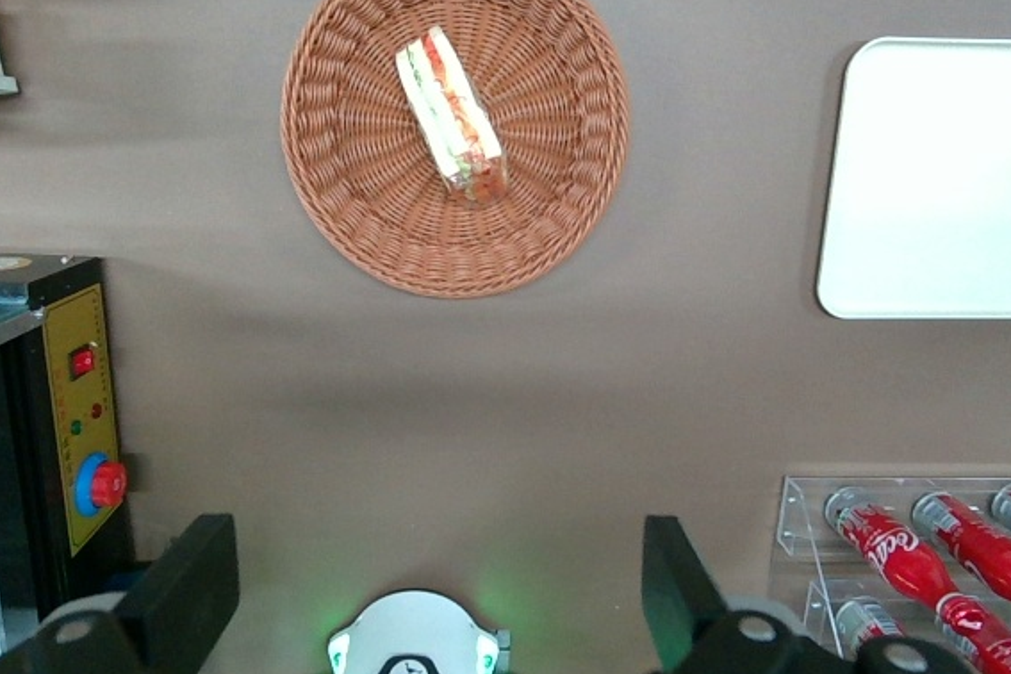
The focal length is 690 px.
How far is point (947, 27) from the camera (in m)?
0.635
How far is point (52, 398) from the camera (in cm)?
57.7
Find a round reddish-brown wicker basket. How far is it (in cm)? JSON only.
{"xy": [352, 207], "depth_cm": 63.1}
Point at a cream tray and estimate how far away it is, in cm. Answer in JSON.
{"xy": [947, 180], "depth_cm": 66.8}
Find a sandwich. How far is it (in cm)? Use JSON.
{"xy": [448, 113], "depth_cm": 53.8}
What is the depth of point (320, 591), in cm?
76.1
